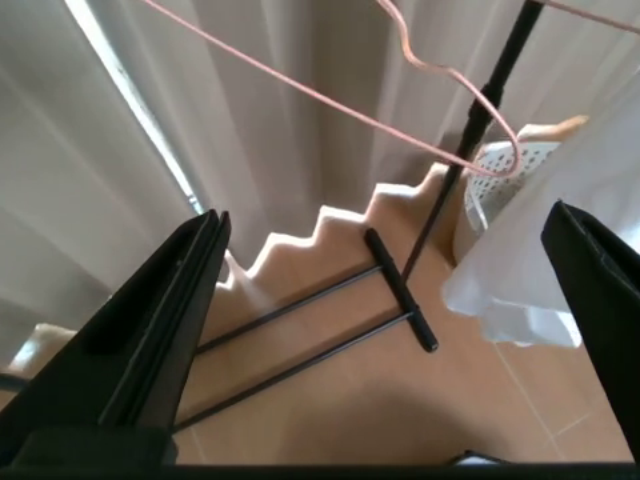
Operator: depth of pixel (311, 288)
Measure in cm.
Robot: It's about 129.0 cm away.
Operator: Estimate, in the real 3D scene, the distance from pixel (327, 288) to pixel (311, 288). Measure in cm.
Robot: About 5.1 cm, straight-line.
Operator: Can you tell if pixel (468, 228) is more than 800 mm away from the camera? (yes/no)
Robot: Yes
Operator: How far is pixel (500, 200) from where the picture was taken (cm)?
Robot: Around 129.6 cm.
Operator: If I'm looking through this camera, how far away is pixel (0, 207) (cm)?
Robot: It's 74.2 cm away.
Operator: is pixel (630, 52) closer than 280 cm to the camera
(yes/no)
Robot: Yes
